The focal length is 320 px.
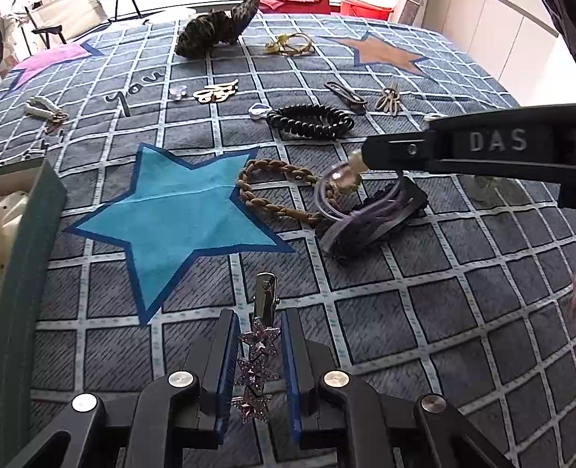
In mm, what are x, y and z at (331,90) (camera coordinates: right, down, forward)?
(42, -133, 273)

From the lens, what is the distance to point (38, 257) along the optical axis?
13.9 centimetres

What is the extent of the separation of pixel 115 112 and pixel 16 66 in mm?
351

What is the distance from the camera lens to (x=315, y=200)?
0.615 feet

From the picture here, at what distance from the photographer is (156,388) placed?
69 mm

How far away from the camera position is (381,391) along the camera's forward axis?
0.132 meters

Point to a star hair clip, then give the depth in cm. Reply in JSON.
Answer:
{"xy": [256, 369], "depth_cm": 11.8}

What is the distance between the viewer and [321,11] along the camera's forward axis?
1348 millimetres

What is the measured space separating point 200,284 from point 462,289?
14.9 cm

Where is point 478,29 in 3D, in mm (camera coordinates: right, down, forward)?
(1064, -1099, 1225)

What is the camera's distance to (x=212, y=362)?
0.084 m

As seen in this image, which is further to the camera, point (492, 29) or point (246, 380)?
point (492, 29)

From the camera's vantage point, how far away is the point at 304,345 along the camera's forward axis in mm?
95

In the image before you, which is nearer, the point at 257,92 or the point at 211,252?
the point at 211,252

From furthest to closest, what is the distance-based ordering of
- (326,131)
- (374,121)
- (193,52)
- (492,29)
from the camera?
(492,29) > (193,52) > (374,121) > (326,131)

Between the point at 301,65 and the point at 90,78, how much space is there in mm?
238

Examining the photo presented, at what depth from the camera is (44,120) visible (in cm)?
23.2

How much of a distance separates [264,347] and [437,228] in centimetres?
13.6
